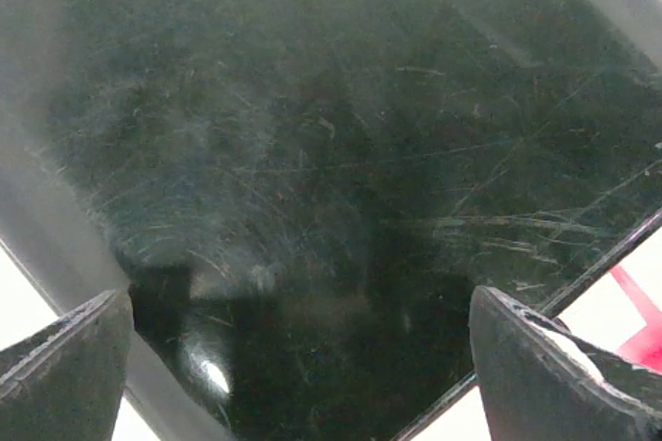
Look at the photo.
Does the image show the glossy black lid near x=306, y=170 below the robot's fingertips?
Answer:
No.
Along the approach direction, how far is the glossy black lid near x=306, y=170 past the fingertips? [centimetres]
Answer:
Close to 2.6cm.
